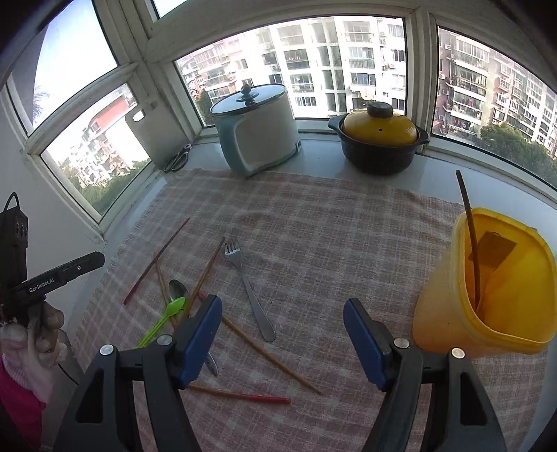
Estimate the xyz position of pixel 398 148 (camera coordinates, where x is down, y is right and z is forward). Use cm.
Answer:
(-15.3, 19.4, 29.0)

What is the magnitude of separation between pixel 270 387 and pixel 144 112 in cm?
74.2

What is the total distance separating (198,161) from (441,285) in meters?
0.62

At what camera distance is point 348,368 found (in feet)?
0.67

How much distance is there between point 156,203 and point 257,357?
0.45 m

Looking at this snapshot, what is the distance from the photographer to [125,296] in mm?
336

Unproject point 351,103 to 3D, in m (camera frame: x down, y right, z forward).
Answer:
(-0.337, 0.173, 0.419)

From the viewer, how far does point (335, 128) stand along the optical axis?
355 millimetres

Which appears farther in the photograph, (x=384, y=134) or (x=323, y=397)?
(x=384, y=134)

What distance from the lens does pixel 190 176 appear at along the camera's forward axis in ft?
1.67

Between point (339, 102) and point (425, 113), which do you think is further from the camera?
point (339, 102)

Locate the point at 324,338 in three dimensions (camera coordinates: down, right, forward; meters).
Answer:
(0.116, 0.053, 0.233)

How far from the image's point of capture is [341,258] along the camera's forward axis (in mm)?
288

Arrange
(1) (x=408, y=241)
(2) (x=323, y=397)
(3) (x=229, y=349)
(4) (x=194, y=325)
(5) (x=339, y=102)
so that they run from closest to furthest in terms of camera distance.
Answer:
(4) (x=194, y=325) → (2) (x=323, y=397) → (3) (x=229, y=349) → (1) (x=408, y=241) → (5) (x=339, y=102)

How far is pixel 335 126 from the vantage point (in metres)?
0.36

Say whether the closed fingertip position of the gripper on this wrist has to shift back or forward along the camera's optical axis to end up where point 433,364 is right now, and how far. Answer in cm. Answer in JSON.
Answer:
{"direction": "back", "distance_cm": 7.1}

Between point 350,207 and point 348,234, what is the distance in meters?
0.05

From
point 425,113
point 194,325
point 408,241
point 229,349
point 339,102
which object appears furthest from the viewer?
point 339,102

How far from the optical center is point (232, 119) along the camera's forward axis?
0.33m

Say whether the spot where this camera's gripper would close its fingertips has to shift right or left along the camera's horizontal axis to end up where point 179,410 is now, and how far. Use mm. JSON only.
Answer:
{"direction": "left", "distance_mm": 30}

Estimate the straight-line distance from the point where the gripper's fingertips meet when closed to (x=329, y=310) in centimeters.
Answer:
14.5

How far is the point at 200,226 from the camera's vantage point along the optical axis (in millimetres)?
388

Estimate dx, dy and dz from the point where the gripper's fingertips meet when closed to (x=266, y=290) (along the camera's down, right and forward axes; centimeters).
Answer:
(3.0, -2.0, 15.7)

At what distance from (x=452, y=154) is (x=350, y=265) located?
400mm

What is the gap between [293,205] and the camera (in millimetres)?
364

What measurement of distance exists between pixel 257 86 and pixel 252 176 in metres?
0.23
